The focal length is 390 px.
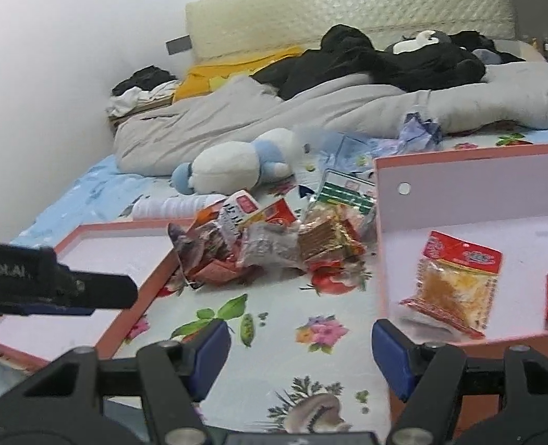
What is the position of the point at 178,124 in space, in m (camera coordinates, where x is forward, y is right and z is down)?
(1.166, -0.301, -0.307)

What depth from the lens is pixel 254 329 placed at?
437 millimetres

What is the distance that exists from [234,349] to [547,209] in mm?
479

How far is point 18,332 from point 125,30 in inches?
86.66

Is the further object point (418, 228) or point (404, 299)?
point (418, 228)

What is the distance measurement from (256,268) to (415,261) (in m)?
0.222

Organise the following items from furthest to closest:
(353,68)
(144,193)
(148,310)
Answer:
(353,68)
(144,193)
(148,310)

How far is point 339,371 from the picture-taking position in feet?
1.168

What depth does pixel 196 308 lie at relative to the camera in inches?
19.58

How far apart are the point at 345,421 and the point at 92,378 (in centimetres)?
28.9

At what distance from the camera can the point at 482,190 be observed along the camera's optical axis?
0.485 meters

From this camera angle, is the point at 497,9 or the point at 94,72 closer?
the point at 497,9

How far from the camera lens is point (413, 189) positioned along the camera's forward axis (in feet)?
1.670

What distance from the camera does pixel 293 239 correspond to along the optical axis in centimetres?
53.3

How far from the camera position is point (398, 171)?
50.1 centimetres

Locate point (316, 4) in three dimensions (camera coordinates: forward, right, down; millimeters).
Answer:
(1809, 205, -1153)

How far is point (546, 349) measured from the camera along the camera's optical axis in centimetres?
19.2
